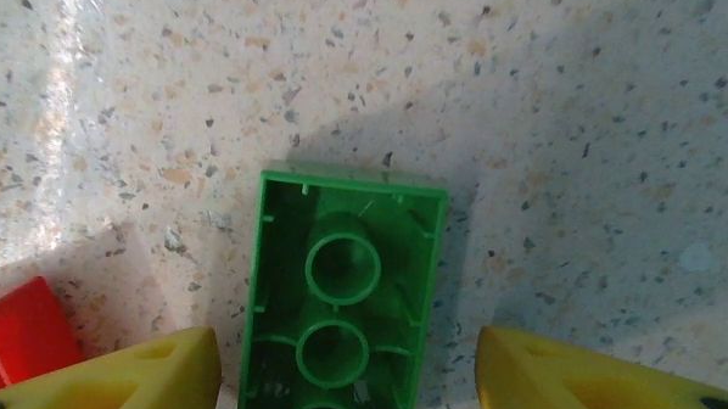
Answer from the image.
Q: Rotate this picture by 180°. Which side is the upturned green brick at (339, 315) on relative to the red brick at (4, 346), right or left?
(a) left (b) right
A: (a) left
Q: If the image were rotated 90 degrees clockwise, would the upturned green brick at (339, 315) be below or above the red brick at (4, 346)?
(a) above (b) below
A: (b) below
